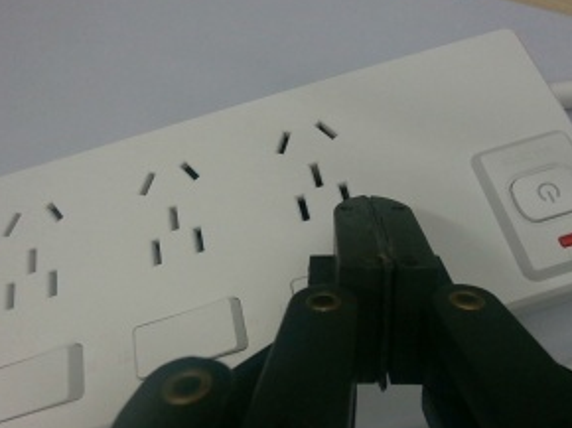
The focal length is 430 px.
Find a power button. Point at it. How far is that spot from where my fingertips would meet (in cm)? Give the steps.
Where the fingertips would meet: at (366, 233), depth ≈ 11.2 cm
Power button: at (549, 196), depth ≈ 11.4 cm
Forward = object depth − fingertip depth = 11.4 − 11.2 = 0.2 cm
Right of the fingertips ≈ 4.9 cm
Down from the fingertips ≈ -1.0 cm
Straight-line distance = √(forward² + right² + down²) = √(0.2² + 4.9² + (-1.0)²) = 5.0 cm
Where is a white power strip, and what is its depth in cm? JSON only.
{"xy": [113, 263], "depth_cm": 12.3}
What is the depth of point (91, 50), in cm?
19.5
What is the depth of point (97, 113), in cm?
17.9
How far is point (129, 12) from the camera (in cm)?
20.3
